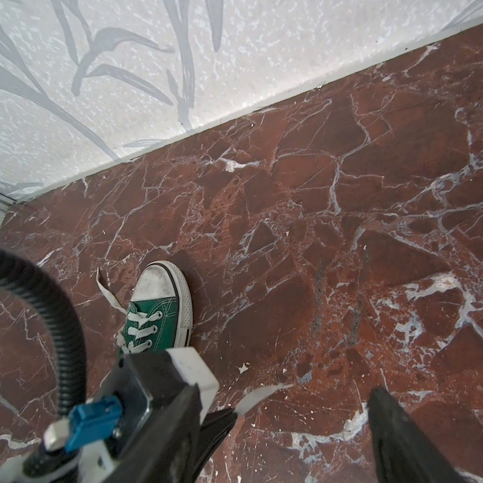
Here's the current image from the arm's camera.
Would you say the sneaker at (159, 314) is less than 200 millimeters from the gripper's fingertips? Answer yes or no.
no
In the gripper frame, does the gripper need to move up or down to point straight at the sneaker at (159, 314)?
down
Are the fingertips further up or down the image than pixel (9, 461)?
up
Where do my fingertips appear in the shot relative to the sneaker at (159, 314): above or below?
below
